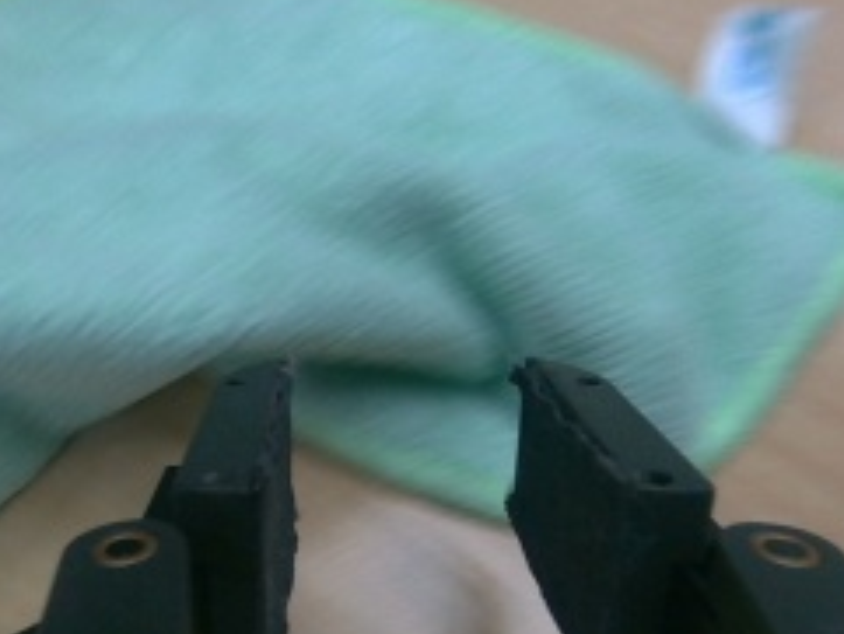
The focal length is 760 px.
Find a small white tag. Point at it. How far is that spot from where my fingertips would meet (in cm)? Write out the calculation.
Where the fingertips would meet: pixel (402, 422), depth ≈ 11.2 cm
Small white tag: pixel (758, 43), depth ≈ 21.2 cm
Forward = object depth - fingertip depth = 21.2 - 11.2 = 10.0 cm
Right of the fingertips ≈ 10.8 cm
Down from the fingertips ≈ -10.0 cm
Distance = sqrt(forward^2 + right^2 + down^2) = sqrt(10.0^2 + 10.8^2 + (-10.0)^2) = 17.8 cm
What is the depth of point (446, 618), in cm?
13.0
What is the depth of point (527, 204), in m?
0.157
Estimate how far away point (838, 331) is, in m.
0.158
